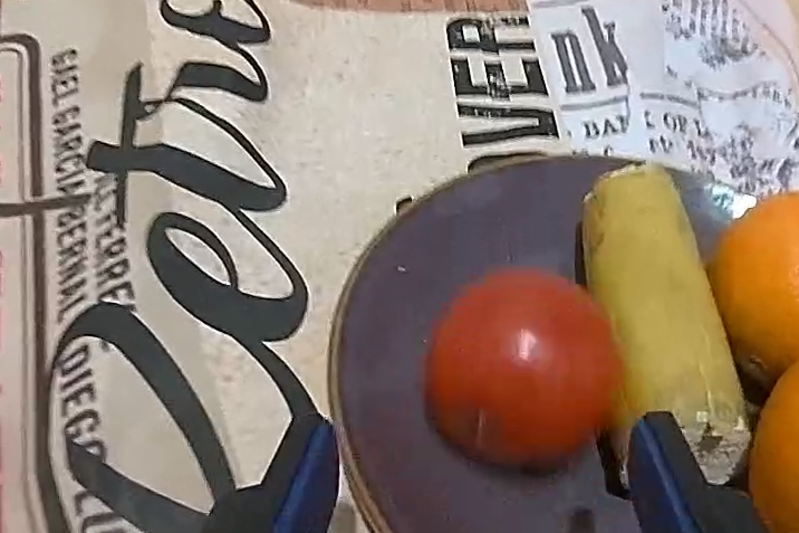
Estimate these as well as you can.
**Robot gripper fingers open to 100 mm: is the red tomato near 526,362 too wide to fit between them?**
No.

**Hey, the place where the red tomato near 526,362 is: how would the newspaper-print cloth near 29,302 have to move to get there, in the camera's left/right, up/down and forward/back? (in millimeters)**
Right: 166 mm, down: 8 mm, back: 46 mm.

